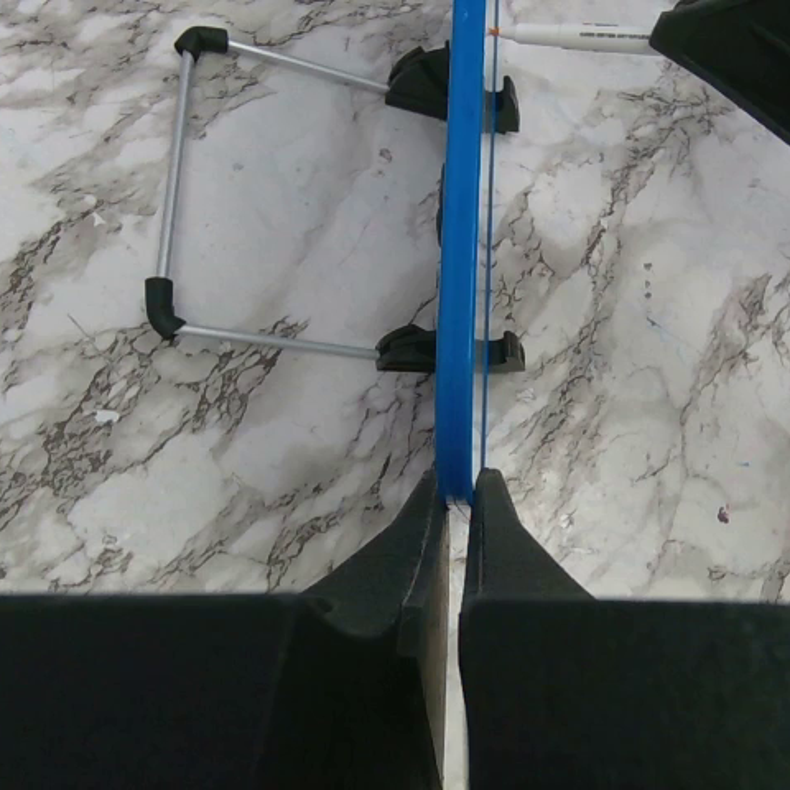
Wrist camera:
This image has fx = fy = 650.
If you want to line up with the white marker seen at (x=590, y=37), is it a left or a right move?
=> right
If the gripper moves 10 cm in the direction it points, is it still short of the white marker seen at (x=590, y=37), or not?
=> yes
